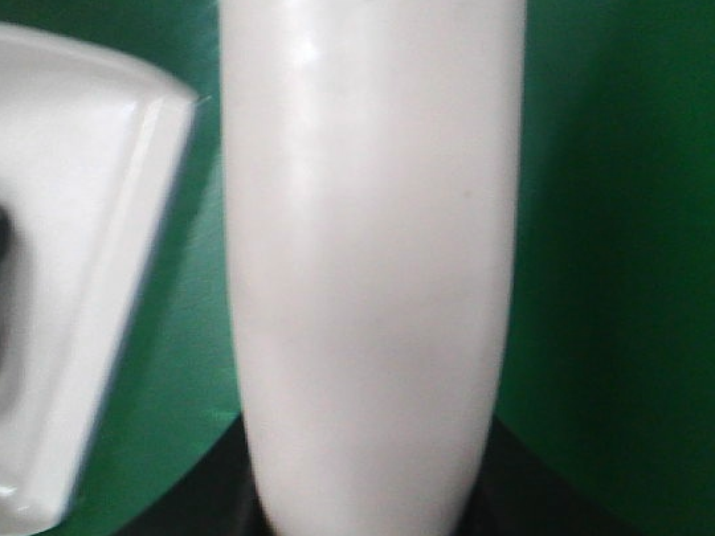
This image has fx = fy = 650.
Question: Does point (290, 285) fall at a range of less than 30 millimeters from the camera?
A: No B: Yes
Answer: A

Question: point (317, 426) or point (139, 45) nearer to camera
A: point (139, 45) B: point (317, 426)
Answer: B

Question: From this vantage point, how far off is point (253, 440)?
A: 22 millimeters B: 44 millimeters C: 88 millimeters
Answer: C

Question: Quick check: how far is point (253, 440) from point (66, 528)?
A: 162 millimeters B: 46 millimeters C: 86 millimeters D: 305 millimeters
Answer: D

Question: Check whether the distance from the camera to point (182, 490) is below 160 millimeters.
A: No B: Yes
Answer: B

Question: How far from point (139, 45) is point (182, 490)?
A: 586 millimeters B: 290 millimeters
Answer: B

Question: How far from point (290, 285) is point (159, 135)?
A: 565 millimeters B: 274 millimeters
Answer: B

